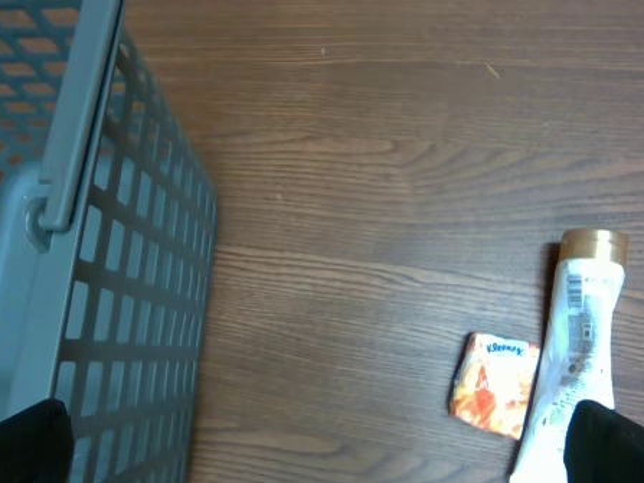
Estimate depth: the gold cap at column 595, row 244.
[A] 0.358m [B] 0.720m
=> A
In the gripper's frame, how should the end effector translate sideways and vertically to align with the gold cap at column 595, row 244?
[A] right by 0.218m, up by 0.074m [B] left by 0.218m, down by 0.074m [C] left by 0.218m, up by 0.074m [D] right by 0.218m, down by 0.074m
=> D
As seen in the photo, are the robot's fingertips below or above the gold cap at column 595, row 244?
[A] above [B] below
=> B
